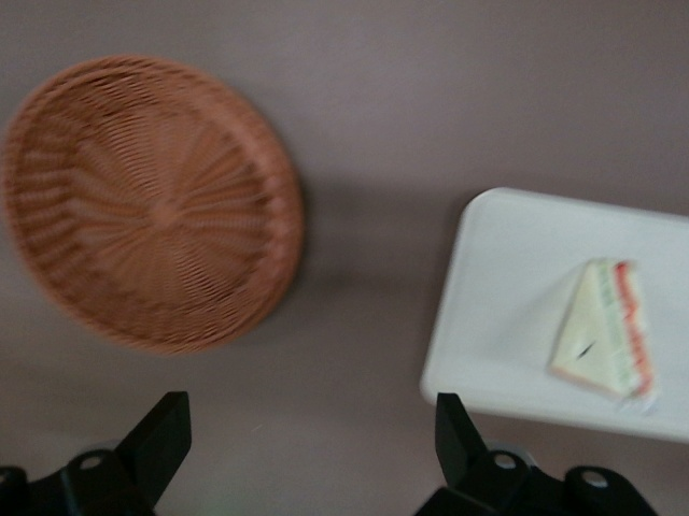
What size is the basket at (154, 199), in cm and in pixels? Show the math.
Actual size ≈ 28.8 cm
Opposite edges: (38, 89), (265, 315)
Size in pixels = √((265 - 38)² + (315 - 89)²) = 320 px
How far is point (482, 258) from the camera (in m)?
0.460
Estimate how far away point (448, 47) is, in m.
0.396
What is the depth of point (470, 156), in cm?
42.7
